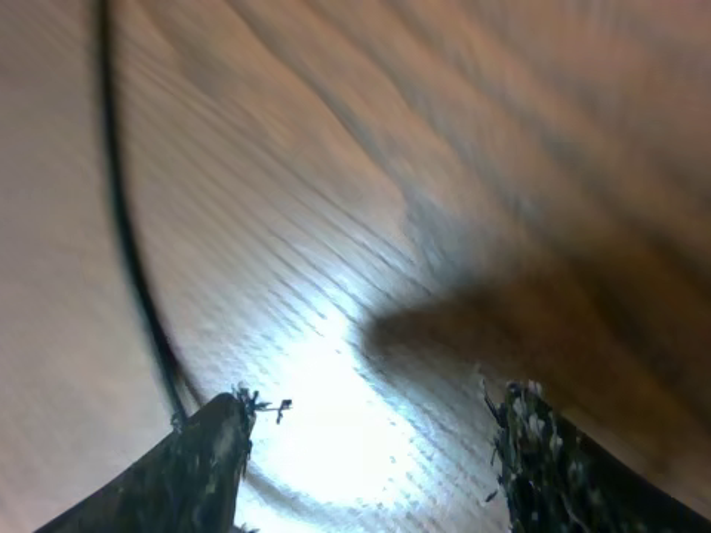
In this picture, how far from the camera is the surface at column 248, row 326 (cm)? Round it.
13
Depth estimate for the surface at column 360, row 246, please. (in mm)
120
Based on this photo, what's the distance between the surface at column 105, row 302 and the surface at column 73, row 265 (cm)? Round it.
2
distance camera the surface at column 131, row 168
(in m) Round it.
0.15
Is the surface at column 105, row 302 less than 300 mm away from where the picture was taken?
yes
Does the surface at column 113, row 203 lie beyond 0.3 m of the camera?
no
